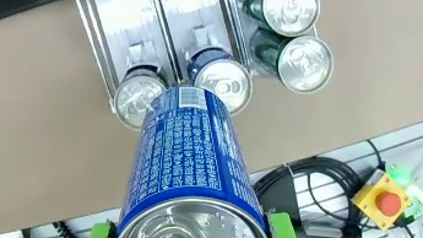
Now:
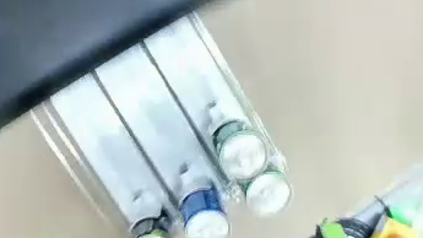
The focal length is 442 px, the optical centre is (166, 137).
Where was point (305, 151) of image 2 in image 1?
[333, 57]
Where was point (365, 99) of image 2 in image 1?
[407, 26]
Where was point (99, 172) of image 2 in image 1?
[99, 8]
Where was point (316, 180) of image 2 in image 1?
[335, 94]
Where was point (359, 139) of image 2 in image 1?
[390, 65]
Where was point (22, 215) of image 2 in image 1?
out of view
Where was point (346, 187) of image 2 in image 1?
[363, 113]
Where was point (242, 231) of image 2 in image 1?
[239, 126]
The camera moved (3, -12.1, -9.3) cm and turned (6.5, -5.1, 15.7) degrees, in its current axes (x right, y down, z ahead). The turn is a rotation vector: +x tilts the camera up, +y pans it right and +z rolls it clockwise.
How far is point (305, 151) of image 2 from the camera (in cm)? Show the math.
In image 1: (333, 57)
Lens distortion: too large to triangulate
Depth ≈ 60.4 cm
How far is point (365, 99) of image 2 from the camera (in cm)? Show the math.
In image 1: (407, 26)
Lens distortion: too large to triangulate
Depth ≈ 58.9 cm
